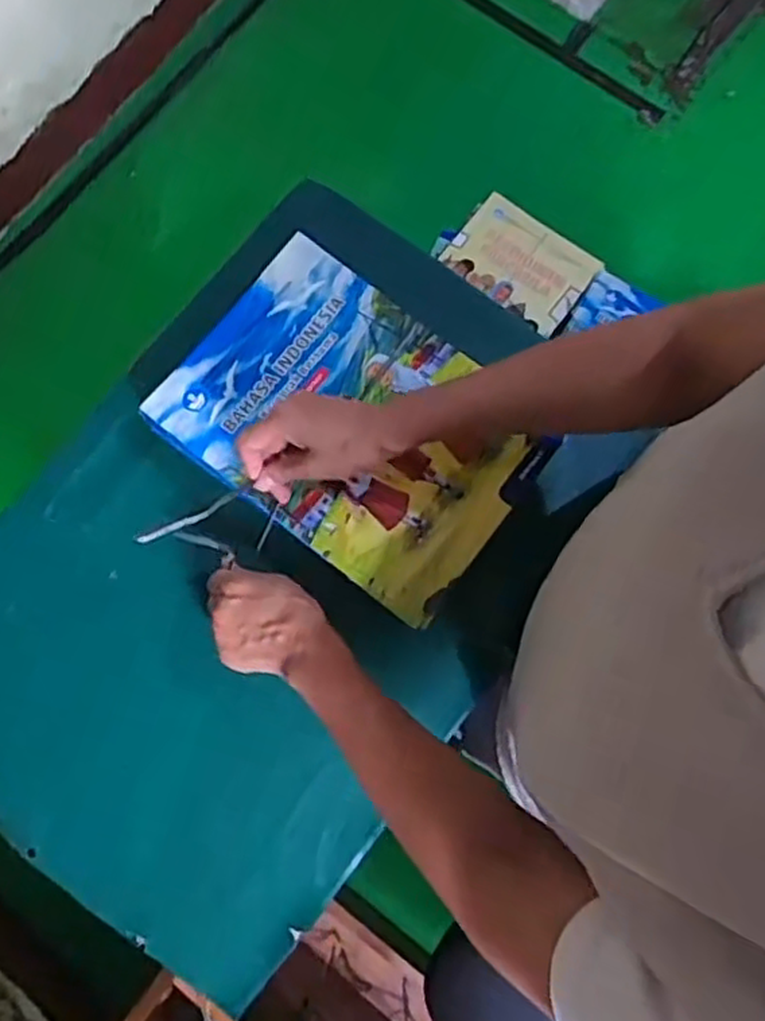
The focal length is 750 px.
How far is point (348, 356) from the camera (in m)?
0.626
